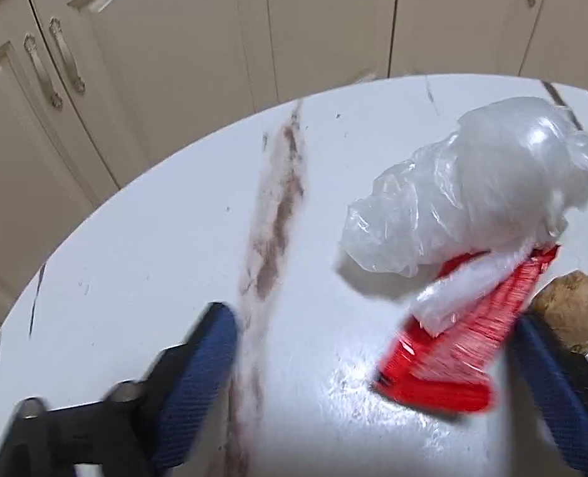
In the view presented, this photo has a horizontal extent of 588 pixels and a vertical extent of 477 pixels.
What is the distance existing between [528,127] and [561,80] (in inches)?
34.31

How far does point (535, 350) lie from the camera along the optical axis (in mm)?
91

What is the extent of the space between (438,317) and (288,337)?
0.167ft

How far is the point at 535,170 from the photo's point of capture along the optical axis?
0.314 ft

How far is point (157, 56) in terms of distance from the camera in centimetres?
63.4

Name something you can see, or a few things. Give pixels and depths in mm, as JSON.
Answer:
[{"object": "red wrapper", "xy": [456, 347], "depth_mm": 112}]

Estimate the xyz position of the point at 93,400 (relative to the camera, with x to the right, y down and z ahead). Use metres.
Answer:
(-0.077, 0.059, 0.128)

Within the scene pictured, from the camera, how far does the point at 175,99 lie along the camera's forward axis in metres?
0.73

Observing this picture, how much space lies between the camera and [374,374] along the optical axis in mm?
124

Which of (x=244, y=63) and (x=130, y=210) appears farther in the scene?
(x=244, y=63)

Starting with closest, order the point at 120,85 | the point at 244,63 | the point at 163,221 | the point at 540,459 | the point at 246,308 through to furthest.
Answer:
the point at 540,459 < the point at 246,308 < the point at 163,221 < the point at 120,85 < the point at 244,63

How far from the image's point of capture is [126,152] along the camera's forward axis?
2.363ft

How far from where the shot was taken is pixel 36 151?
572mm

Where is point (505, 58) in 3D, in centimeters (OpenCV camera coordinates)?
(49.0, -43.5, 79.3)

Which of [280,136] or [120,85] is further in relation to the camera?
[120,85]

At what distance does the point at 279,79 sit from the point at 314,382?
2.816ft

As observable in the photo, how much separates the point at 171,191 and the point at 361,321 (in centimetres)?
10.5

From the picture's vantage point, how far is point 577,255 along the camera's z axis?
13.6cm
